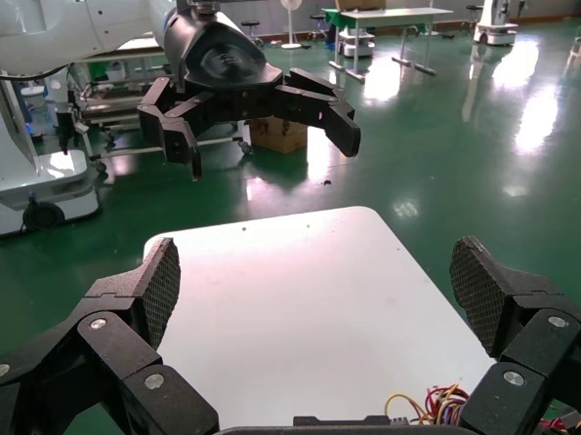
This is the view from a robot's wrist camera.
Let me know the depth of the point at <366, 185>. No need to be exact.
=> Maybe 106 inches.
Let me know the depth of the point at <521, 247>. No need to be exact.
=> Maybe 84 inches.
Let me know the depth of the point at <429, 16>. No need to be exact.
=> Maybe 189 inches.
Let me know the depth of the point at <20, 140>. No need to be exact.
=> Maybe 82 inches.
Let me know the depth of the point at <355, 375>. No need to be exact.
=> Maybe 26 inches.
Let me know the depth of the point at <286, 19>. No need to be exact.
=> Maybe 267 inches.
